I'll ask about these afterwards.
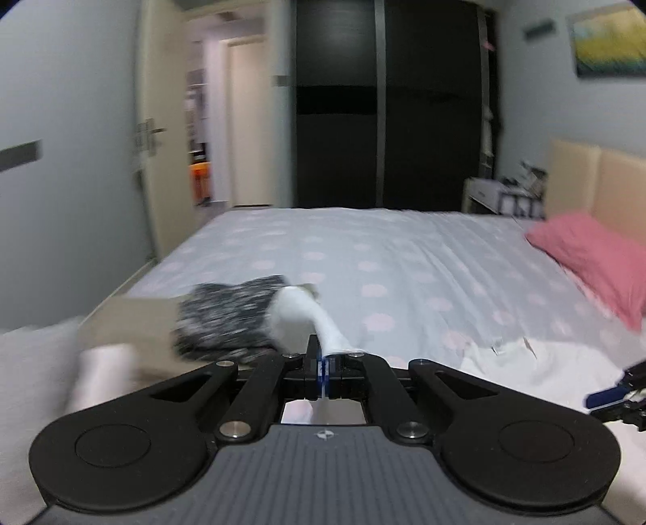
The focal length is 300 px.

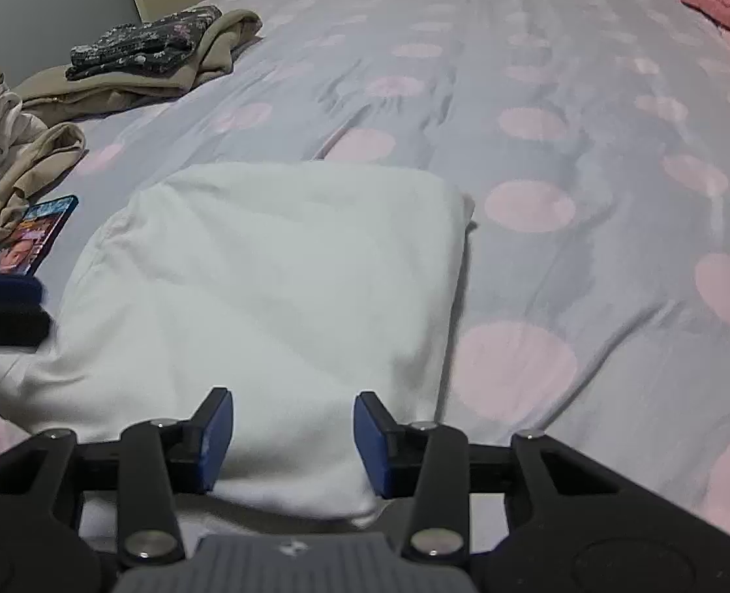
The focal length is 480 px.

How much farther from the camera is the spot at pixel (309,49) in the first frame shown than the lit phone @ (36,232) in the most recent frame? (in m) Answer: 1.46 meters.
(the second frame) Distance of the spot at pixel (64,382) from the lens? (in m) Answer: ~0.24 meters.
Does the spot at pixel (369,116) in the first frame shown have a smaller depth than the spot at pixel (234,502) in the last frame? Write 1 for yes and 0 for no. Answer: 0
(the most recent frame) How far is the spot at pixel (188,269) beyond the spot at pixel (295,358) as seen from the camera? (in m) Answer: ~0.06 meters.
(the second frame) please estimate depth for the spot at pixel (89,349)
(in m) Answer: ~0.25 meters.
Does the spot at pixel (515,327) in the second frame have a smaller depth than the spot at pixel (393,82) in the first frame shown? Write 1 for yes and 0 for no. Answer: 1
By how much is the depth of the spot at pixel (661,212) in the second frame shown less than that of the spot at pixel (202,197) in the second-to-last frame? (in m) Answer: 3.17 meters.
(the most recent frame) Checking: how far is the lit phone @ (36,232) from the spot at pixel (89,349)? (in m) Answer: ~0.26 meters.
